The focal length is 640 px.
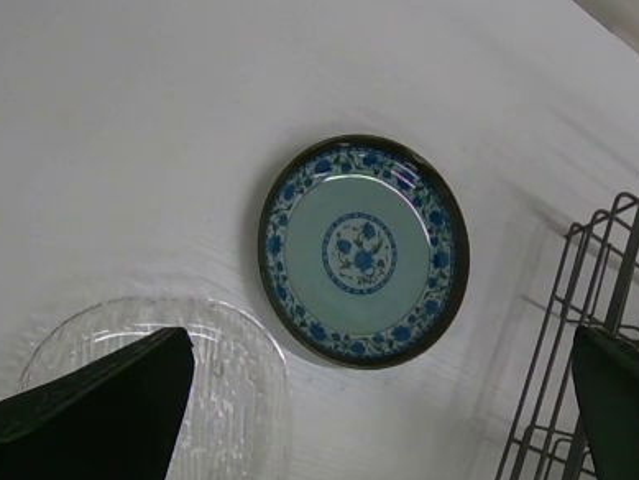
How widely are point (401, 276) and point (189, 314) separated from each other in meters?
0.140

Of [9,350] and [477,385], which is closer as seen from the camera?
[9,350]

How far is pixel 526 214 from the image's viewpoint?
0.480m

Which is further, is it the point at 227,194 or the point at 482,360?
the point at 482,360

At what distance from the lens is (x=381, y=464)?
411mm

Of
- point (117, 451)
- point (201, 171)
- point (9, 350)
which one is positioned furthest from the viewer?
point (201, 171)

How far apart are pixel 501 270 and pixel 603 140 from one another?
16.0cm

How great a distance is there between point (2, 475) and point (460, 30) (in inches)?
18.05

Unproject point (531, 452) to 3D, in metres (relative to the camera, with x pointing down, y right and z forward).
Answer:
(0.159, 0.158, 0.457)

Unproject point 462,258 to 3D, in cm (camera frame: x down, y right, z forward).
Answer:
(1.3, 10.0, 43.9)

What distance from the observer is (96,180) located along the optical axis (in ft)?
1.214

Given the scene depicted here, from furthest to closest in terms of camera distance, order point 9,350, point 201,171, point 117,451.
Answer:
point 201,171 > point 9,350 > point 117,451

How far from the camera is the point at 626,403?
10.3 centimetres

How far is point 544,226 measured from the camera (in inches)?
19.15

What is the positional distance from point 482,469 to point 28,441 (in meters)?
0.405

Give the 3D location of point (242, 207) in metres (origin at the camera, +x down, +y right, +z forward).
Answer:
(-0.019, -0.045, 0.398)

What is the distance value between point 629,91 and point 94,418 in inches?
21.96

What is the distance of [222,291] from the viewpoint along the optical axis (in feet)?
1.272

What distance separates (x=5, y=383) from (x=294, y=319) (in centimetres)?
15.3

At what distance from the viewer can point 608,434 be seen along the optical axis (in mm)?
112

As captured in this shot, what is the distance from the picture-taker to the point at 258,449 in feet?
1.253

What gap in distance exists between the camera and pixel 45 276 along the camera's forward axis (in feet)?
1.161

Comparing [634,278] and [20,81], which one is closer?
[20,81]
